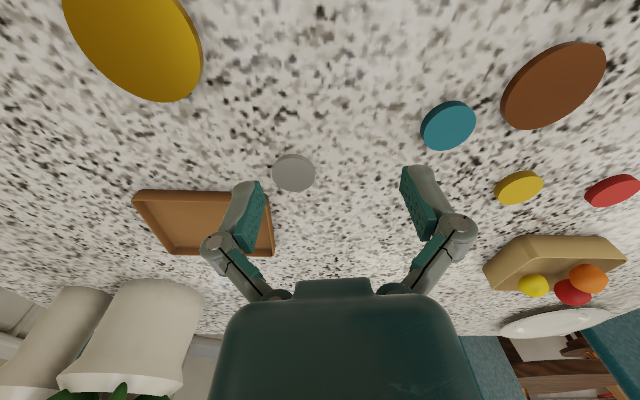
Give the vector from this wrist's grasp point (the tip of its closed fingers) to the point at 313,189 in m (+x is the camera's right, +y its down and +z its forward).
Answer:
(-0.014, -0.006, 0.189)

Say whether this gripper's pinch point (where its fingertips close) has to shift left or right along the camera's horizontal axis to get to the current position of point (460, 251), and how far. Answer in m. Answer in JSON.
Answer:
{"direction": "right", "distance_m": 0.046}

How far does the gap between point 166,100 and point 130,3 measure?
6.9 centimetres

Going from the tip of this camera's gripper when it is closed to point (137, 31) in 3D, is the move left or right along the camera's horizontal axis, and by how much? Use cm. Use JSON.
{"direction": "left", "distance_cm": 14.6}

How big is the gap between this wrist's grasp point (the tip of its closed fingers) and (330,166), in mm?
166

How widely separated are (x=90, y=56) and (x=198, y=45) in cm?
9.0

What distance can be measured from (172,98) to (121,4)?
0.07 meters

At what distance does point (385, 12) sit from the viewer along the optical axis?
17.9 cm

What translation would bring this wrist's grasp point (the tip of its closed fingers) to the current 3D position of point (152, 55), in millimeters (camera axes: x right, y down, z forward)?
(-142, -110, 70)

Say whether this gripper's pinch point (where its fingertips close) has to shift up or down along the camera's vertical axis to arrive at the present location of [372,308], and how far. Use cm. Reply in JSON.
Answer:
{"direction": "down", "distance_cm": 3.4}

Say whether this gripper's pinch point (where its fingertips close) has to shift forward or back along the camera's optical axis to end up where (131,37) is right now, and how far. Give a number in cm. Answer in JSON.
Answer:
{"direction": "forward", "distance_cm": 6.2}

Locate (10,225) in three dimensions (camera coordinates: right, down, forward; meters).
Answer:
(-0.474, 0.039, 0.356)

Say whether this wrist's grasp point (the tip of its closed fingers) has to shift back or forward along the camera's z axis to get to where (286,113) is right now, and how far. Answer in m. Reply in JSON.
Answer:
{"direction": "forward", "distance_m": 0.115}

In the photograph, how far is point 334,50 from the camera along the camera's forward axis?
19.7cm

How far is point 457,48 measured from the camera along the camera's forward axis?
0.644ft

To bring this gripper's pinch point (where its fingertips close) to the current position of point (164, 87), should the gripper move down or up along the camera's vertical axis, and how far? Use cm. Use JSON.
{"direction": "up", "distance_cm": 9.2}

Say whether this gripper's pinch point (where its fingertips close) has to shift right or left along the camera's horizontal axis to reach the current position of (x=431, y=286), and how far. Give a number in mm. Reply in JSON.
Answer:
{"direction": "right", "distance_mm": 30}

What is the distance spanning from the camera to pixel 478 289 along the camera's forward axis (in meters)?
0.53

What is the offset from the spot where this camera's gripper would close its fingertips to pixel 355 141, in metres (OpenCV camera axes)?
(0.034, -0.057, 0.139)

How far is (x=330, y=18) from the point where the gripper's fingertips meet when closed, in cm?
14.7
